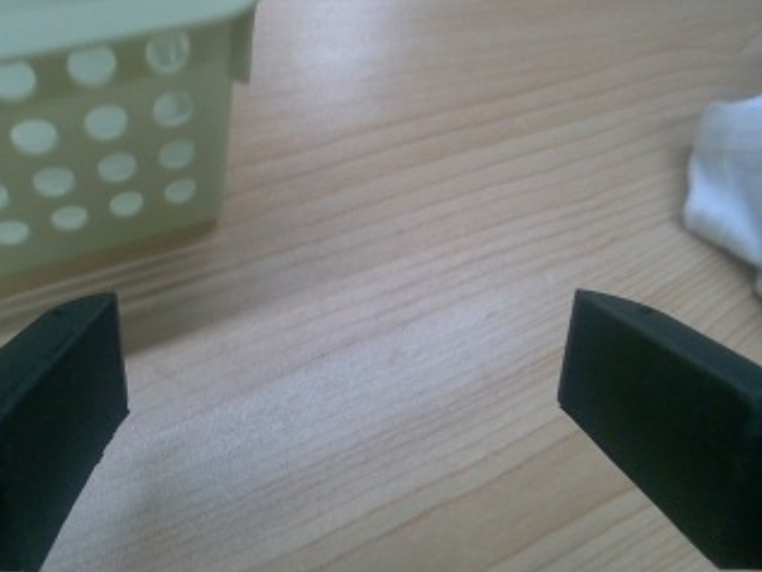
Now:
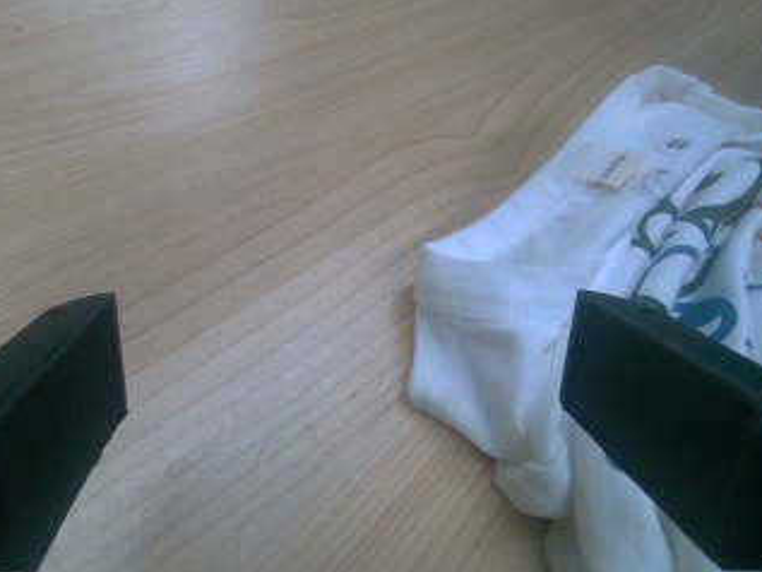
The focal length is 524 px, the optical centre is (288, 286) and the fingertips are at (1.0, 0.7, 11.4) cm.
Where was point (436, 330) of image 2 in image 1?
[715, 169]
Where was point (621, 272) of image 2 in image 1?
out of view
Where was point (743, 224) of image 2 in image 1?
out of view
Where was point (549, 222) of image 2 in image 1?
out of view
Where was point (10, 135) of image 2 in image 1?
out of view
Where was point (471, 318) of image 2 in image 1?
out of view
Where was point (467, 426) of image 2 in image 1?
[740, 239]
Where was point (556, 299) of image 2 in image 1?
out of view
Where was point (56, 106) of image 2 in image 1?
out of view
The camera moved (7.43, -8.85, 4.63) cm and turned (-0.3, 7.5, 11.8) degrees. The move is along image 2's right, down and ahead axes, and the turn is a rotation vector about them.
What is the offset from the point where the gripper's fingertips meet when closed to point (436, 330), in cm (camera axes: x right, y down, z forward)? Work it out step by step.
Same point in image 1: (715, 169)
Lens distortion: small
Corrected for the turn = (715, 169) rotated by (0.3, -7.5, -11.8) degrees = (583, 105)
Parallax in y = 105 - 330 = -225 px
Pixels from centre = 105 - 286 = -181 px
Depth = (focal length * move down - pixels from centre * move ahead) / parallax = (524 * (-8.85) - (-181) * 4.63) / (-225) = (-4637.4 - (-838.03)) / (-225) = -3799.37 / (-225) = 16.9 cm
Right of the camera = (x - centre x) * depth / focal length = (436 - 288) * 16.9 / 524 = 4.8 cm
Down from the camera = (y - centre y) * depth / focal length = (330 - 286) * 16.9 / 524 = 1.4 cm
Offset = (right, down, depth) - fingertips = (4.8, 1.4, 16.9) - (1.0, 0.7, 11.4) = (3.8, 0.7, 5.5) cm
If I closed now, would that point be between the fingertips? no
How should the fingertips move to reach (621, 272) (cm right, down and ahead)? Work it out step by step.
Same point in image 1: out of view, so can't triangulate
Depth ~ 15.1 cm
Right of the camera = (x - centre x) * depth / focal length = (621 - 288) * 15.1 / 524 = 9.6 cm
Down from the camera = (y - centre y) * depth / focal length = (272 - 286) * 15.1 / 524 = -0.4 cm
Offset = (right, down, depth) - fingertips = (9.6, -0.4, 15.1) - (1.0, 0.7, 11.4) = (8.6, -1.1, 3.7) cm
If I closed now, would that point be between the fingertips? no
